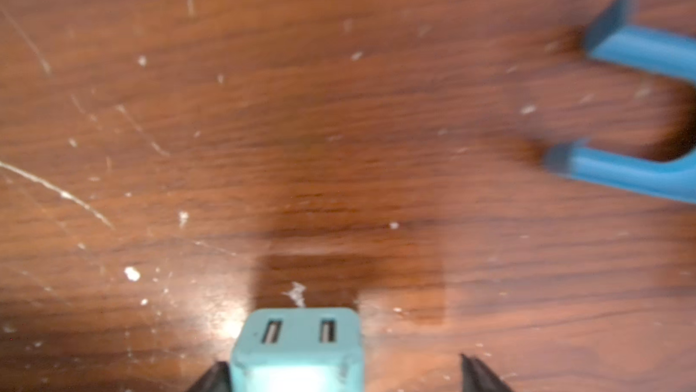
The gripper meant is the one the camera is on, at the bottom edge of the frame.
Q1. Looking at this frame, should the TCP go left to align with the teal plug located at column 297, row 358?
1. No 2. Yes
A1. 2

